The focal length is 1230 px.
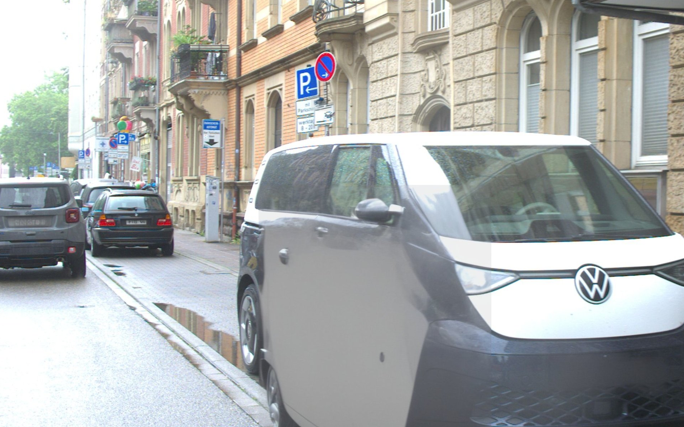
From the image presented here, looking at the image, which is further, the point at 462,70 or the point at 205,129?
the point at 205,129

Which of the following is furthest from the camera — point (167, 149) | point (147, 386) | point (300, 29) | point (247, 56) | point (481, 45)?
point (167, 149)

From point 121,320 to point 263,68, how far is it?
16.7m

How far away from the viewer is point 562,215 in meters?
7.92

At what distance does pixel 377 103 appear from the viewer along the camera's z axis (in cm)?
2146

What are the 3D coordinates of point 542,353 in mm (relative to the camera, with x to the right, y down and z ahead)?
(1029, 713, 6291)

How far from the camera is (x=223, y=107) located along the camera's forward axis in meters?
32.5

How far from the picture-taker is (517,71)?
15.2 m

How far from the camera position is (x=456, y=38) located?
17125mm

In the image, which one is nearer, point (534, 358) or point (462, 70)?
point (534, 358)

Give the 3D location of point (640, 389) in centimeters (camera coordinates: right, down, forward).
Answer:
(157, 92, 644)

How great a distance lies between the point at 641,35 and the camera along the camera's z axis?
40.8ft

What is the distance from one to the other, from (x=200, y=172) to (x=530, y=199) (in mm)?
30909

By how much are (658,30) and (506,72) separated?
3.14 m

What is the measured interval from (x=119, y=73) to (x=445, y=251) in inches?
2562

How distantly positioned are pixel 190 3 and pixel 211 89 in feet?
35.5

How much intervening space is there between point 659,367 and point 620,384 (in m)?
0.22

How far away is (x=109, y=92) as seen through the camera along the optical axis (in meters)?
77.1

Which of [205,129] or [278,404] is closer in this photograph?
[278,404]

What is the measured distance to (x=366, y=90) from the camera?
21.4 m

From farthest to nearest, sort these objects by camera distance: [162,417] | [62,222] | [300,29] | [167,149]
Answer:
[167,149], [300,29], [62,222], [162,417]

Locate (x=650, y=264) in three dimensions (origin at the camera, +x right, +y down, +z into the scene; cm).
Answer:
(168, 28, 668)

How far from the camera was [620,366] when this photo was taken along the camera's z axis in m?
6.42
